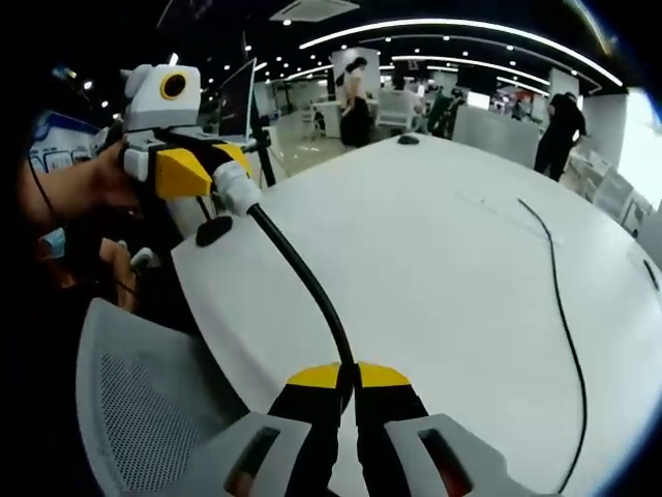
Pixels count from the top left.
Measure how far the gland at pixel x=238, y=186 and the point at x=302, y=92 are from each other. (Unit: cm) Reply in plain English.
612.2 centimeters
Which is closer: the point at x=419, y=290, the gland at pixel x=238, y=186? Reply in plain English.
Going with the gland at pixel x=238, y=186.
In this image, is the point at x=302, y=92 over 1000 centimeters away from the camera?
No
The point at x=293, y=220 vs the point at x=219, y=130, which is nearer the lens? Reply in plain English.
It's the point at x=293, y=220.
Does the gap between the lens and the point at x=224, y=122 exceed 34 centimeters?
Yes
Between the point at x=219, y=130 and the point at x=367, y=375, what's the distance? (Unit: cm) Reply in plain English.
~87.1 centimeters
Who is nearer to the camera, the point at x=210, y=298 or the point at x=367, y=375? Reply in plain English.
The nearer one is the point at x=367, y=375.
